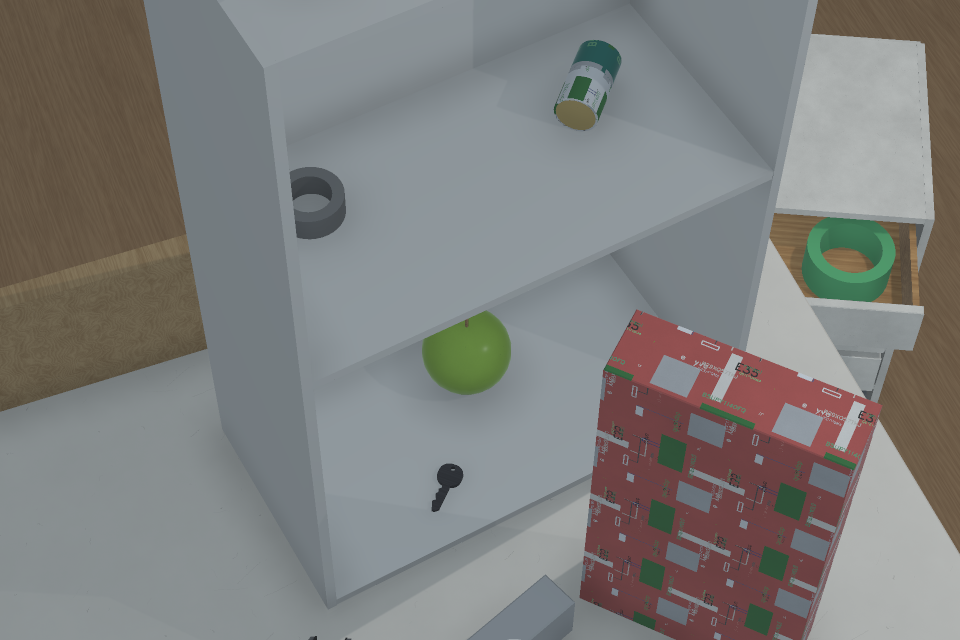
- distance camera to the battery located at (587, 85): 139 centimetres
- sensor-to-box located at (717, 487) distance: 132 centimetres
- the key located at (446, 483) z distance from camera: 158 centimetres
- closest between the spot at pixel (617, 471) and the spot at pixel (597, 332): The spot at pixel (617, 471)
- the spot at pixel (329, 461) depth: 160 centimetres
- the spot at pixel (480, 414) → the box located at (717, 487) length: 34 centimetres
